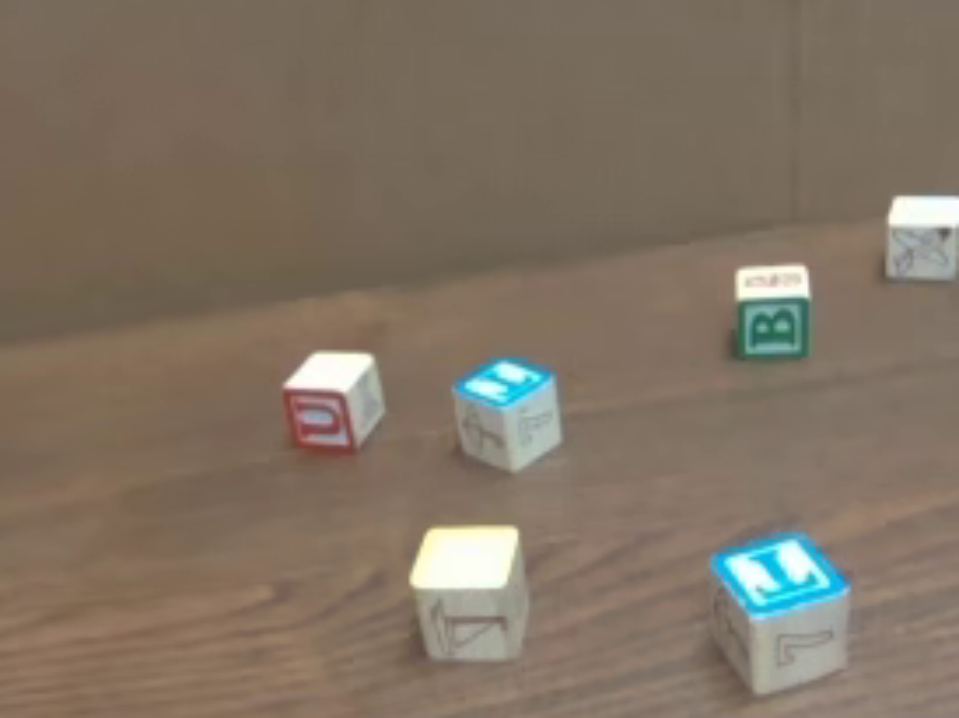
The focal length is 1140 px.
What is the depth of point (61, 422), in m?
0.533
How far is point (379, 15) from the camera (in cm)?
55.2
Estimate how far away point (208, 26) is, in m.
0.556
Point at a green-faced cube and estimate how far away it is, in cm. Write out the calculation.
Position in the image: (771, 285)
Opposite edges: (773, 267), (773, 359)
Apparent span = 359 − 267 = 92 px
True span ≈ 3.8 cm
Distance from the camera = focal length × true span / apparent span = 1140 × 3.8 / 92 = 47.1 cm
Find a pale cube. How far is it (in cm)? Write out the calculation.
Position in the image: (470, 572)
Opposite edges: (469, 530), (469, 660)
Apparent span = 660 − 530 = 130 px
True span ≈ 3.9 cm
Distance from the camera = focal length × true span / apparent span = 1140 × 3.9 / 130 = 34.2 cm
